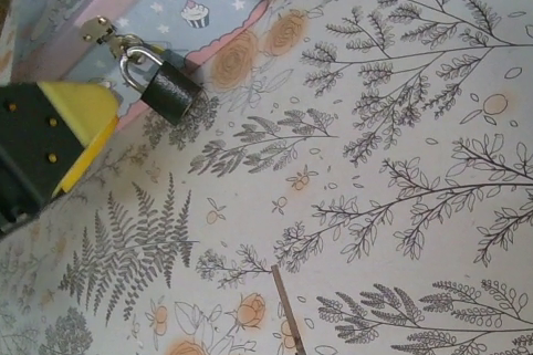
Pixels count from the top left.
The breadth of the padlock is about 0.029 m.
